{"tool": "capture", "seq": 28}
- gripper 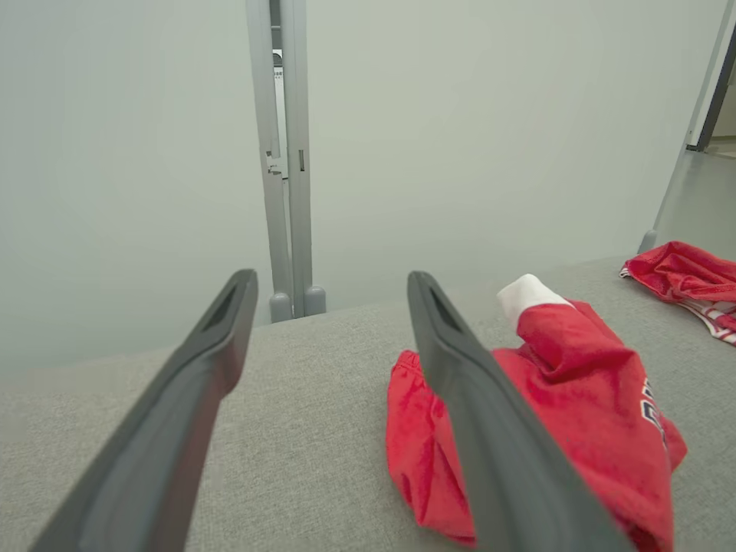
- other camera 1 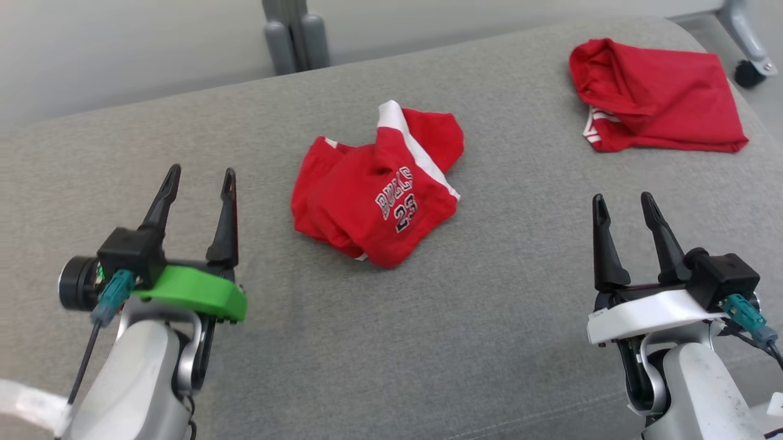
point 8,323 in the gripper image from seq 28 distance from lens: 0.522 m
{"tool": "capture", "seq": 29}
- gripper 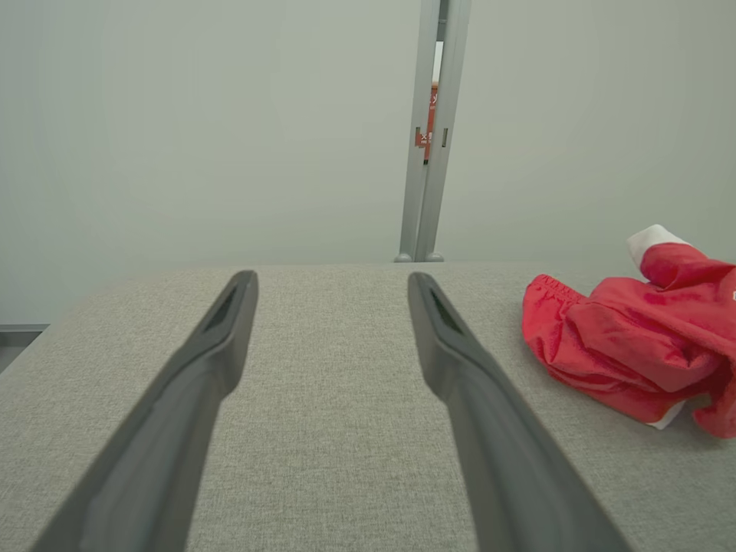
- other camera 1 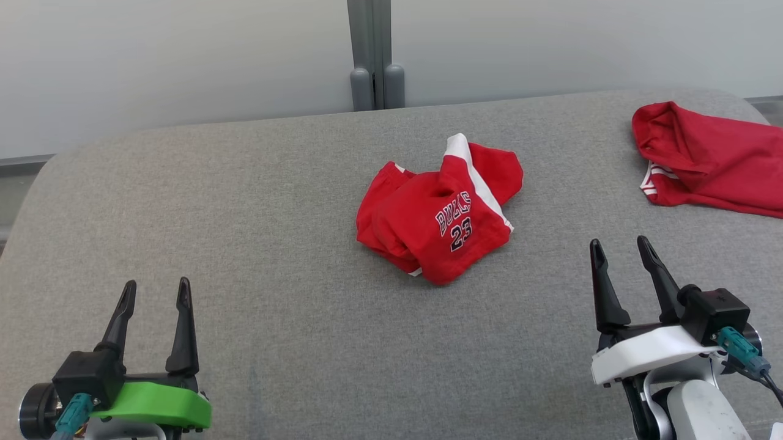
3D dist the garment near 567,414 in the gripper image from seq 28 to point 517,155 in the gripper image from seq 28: 0.691 m
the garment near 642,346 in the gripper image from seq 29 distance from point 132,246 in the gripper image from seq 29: 0.822 m
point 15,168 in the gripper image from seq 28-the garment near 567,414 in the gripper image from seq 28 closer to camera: the garment near 567,414 in the gripper image from seq 28
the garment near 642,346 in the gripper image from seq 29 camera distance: 0.254 m
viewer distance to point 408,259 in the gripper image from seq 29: 0.829 m
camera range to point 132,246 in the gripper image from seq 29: 0.726 m
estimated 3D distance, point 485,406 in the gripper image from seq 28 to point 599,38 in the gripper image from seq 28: 0.931 m
